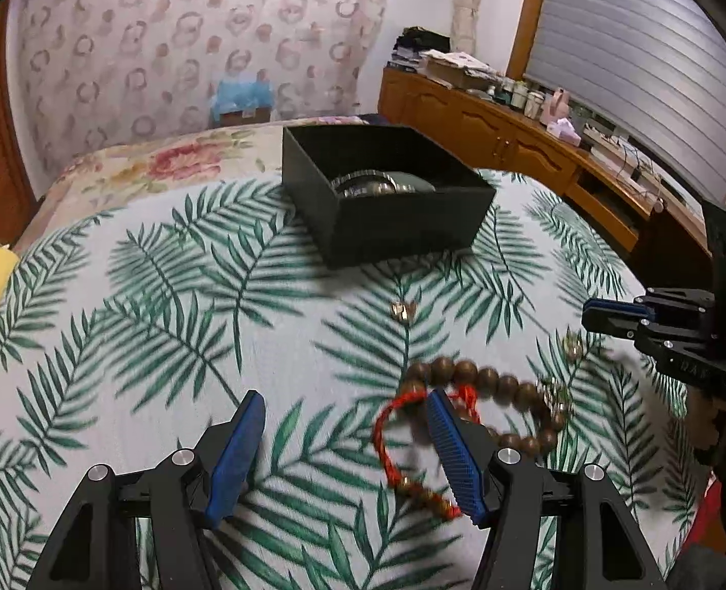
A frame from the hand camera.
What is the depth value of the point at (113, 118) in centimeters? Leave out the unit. 118.6
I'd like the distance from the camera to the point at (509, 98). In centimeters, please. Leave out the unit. 141.5
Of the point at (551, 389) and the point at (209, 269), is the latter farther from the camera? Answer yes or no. Yes.
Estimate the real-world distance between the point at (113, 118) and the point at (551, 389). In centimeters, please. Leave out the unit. 219.6
